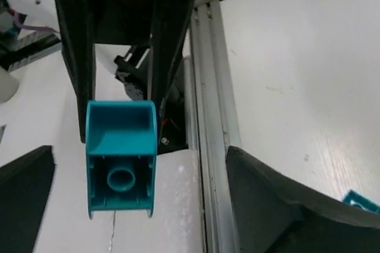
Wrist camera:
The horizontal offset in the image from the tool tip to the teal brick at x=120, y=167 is 0.9 centimeters left.
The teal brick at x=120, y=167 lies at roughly 15.0 centimeters from the camera.
